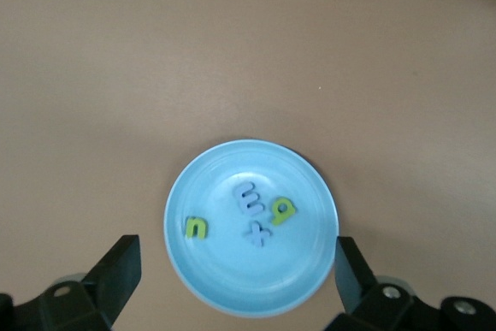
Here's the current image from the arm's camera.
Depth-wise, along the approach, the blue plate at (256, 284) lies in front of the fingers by 21 centimeters.
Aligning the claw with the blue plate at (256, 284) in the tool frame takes 1 centimeter to the right and 14 centimeters down.
